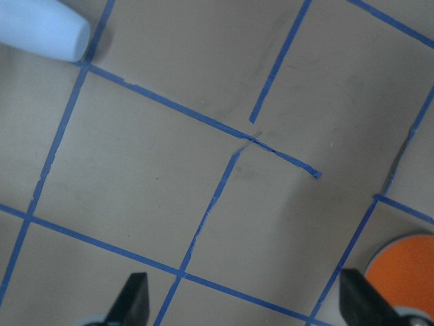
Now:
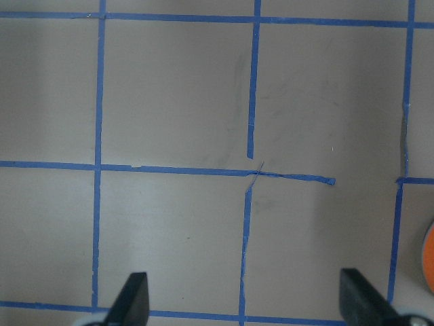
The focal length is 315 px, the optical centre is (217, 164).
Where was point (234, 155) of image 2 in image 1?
[236, 112]
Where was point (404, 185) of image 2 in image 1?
[378, 202]
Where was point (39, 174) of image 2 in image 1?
[13, 47]
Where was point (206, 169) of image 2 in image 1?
[203, 115]
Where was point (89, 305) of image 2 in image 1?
[25, 210]
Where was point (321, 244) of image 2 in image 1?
[283, 230]
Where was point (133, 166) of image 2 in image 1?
[126, 81]
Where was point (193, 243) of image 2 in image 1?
[160, 185]
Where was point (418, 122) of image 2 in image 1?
[415, 150]
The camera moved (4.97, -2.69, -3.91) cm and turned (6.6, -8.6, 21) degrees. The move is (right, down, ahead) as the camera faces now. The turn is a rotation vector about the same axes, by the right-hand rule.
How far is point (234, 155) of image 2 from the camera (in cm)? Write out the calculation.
In image 1: (236, 112)
Lens distortion: small
Without the rotation = (236, 112) rotated by (-6.6, 8.6, -21) degrees = (269, 136)
Shift in x = 269 − 234 = 35 px
Pixels from centre = 269 − 217 = 52 px
Depth = (focal length × move right − pixels from centre × move ahead) / shift = (315 × 4.97 − 52 × (-3.91)) / 35 = (1565.55 − (-203.32)) / 35 = 1768.87 / 35 = 50.5 cm
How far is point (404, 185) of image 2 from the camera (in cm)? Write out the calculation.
In image 1: (378, 202)
Lens distortion: small
Without the rotation = (378, 202) rotated by (-6.6, 8.6, -21) degrees = (455, 168)
Shift in x = 455 − 404 = 51 px
Pixels from centre = 455 − 217 = 238 px
Depth = (focal length × move right − pixels from centre × move ahead) / shift = (315 × 4.97 − 238 × (-3.91)) / 51 = (1565.55 − (-930.58)) / 51 = 2496.13 / 51 = 48.9 cm
